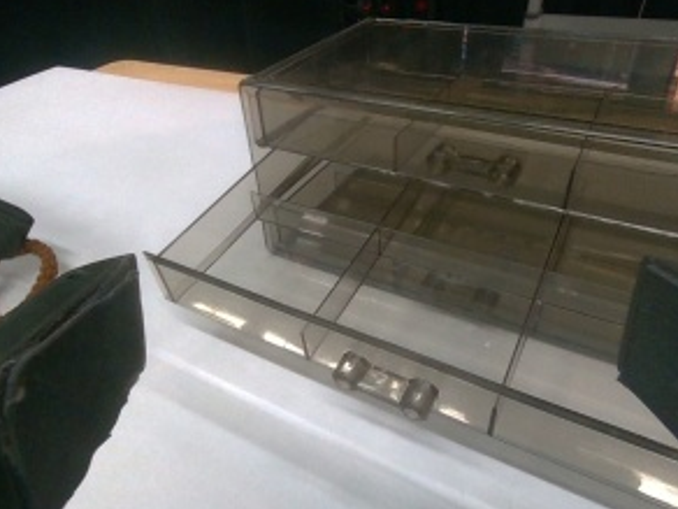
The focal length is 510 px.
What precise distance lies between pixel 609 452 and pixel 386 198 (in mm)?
134

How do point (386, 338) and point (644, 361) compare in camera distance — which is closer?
point (644, 361)

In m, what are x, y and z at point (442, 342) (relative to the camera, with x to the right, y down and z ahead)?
(0.049, 0.042, 0.240)

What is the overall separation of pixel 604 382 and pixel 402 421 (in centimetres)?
8.9

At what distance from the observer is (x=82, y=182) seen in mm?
387

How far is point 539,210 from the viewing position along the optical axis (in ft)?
0.660

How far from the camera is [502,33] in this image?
0.284 meters

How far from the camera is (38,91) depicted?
568 millimetres

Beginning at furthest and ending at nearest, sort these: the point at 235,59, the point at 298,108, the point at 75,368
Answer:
the point at 235,59
the point at 298,108
the point at 75,368

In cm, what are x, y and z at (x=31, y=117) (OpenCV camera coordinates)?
(-31.4, -14.0, 50.4)

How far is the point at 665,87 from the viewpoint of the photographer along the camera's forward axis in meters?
0.251

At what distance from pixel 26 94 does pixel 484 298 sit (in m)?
0.571

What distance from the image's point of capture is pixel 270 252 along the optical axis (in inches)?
11.78

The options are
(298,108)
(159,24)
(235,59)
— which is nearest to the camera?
(298,108)

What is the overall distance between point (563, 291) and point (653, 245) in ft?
0.130

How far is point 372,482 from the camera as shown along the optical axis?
19.0 cm

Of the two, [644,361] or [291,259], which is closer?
[644,361]

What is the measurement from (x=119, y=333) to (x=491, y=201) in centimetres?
16.6

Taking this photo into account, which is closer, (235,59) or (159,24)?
(159,24)

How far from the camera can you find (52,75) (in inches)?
24.12

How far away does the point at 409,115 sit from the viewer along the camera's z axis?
0.206m

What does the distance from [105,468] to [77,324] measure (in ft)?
0.534

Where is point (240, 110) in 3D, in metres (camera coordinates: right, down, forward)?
(-0.094, -0.137, 0.477)
